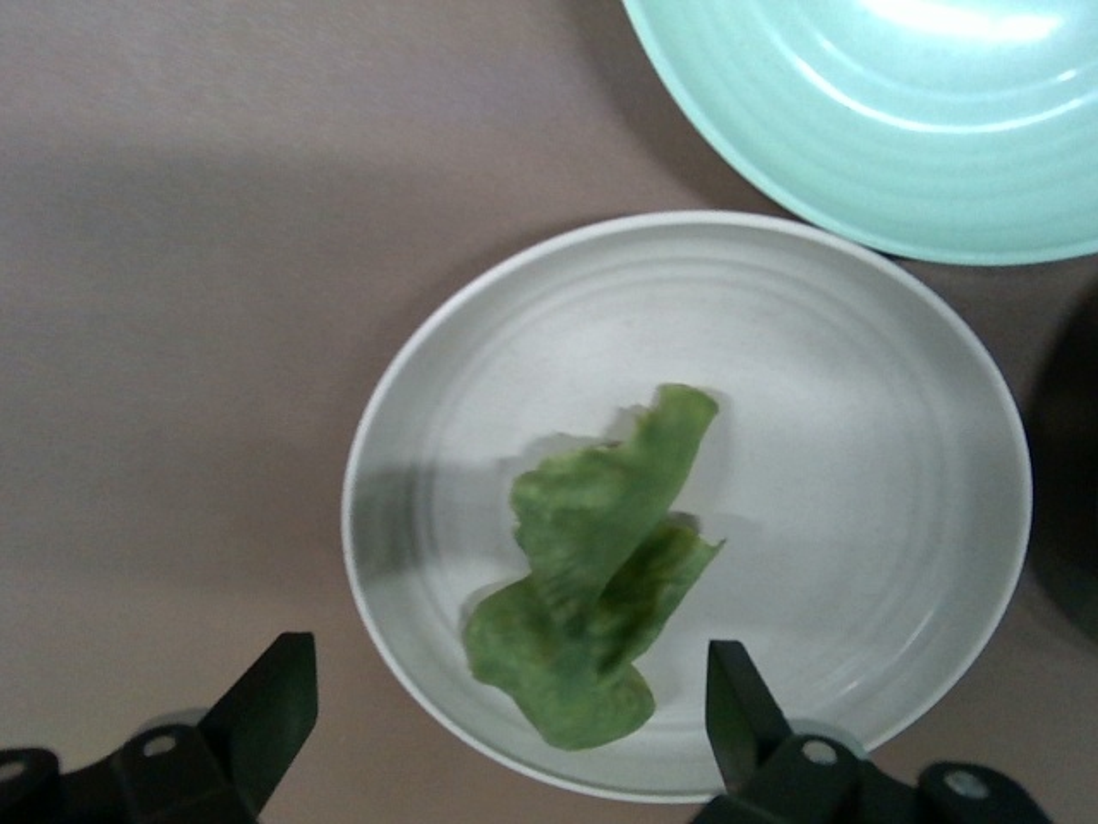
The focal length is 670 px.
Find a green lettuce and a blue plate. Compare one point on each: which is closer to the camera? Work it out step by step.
Green lettuce: pixel (555, 639), depth ≈ 19.0 cm
Blue plate: pixel (923, 129), depth ≈ 16.5 cm
Depths: 16.5 < 19.0
Answer: blue plate
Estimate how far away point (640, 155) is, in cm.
18.1
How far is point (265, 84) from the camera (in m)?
0.179
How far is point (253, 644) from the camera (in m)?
0.249
